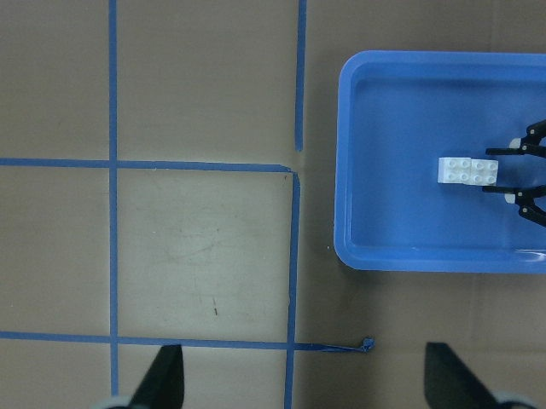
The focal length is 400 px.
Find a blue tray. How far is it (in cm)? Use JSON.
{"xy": [414, 108], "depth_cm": 50.1}
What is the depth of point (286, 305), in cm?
53.1
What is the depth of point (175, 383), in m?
0.13
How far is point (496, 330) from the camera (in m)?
0.53
